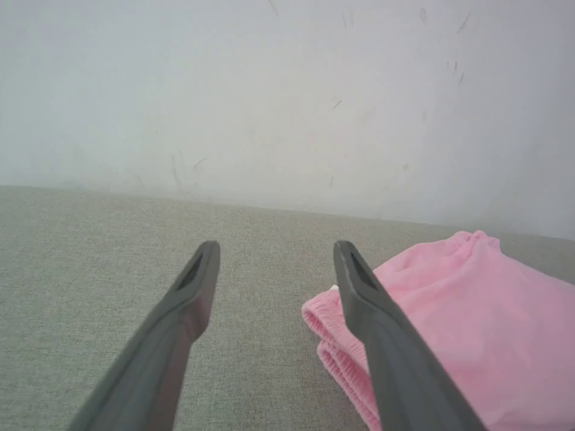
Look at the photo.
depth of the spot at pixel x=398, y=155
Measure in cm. The distance from the camera to the spot at pixel x=398, y=155 is 51.6cm.
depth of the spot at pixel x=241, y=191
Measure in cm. The distance from the camera to the spot at pixel x=241, y=191 is 52.4cm.
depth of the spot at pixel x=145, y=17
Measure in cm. The distance from the camera to the spot at pixel x=145, y=17 is 35.8cm.
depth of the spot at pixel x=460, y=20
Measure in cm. The distance from the camera to the spot at pixel x=460, y=20 is 39.7cm.
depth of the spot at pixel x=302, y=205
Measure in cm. The distance from the camera to the spot at pixel x=302, y=205 is 55.5cm.
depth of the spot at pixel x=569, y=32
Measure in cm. The distance from the camera to the spot at pixel x=569, y=32 is 41.7cm.
